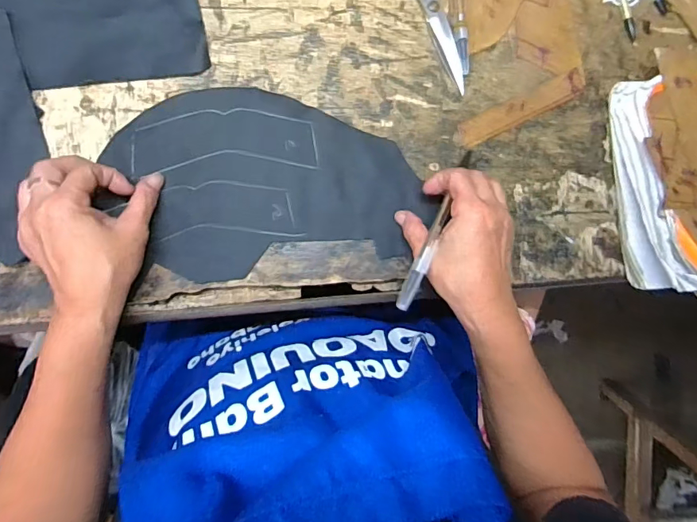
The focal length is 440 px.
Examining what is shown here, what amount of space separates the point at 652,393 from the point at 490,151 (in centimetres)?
124.2

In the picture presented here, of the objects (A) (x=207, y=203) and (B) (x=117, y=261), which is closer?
(B) (x=117, y=261)

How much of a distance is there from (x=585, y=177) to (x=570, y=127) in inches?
1.98

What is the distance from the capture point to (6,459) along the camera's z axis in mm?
316

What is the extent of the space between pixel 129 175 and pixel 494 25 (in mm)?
349

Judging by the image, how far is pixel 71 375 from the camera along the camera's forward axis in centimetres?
31.4

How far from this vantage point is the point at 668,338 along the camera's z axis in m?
1.224

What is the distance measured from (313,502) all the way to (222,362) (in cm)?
18.5

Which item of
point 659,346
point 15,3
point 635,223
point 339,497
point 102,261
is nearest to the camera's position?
point 339,497

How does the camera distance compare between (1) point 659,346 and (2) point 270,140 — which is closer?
(2) point 270,140

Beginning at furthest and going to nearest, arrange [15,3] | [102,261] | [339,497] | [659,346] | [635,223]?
[659,346], [635,223], [15,3], [102,261], [339,497]

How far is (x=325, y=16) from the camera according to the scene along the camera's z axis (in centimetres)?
38.1

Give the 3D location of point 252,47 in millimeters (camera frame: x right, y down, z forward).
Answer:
(-82, -184, 372)

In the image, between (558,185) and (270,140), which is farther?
(558,185)

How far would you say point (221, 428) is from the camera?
319 mm

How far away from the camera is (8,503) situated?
1.006 feet

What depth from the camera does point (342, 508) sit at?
24.1 centimetres

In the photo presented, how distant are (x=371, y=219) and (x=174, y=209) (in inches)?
6.46

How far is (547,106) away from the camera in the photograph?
1.339ft

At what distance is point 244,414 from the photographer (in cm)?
32.5

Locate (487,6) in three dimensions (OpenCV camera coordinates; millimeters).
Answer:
(130, -238, 397)

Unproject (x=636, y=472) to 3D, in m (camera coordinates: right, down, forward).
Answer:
(0.671, 0.490, 1.052)

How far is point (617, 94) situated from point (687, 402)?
48.23 inches
